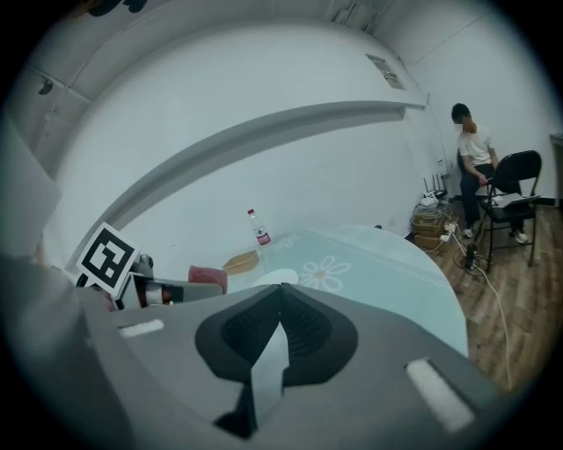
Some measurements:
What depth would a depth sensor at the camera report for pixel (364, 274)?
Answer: 25.5 cm
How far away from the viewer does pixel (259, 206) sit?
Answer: 88.5 cm
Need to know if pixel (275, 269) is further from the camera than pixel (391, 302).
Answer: yes
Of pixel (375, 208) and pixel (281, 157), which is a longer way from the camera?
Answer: pixel (375, 208)
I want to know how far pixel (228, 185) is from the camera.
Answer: 83.8 cm
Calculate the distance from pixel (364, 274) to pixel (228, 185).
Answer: 87.3 cm
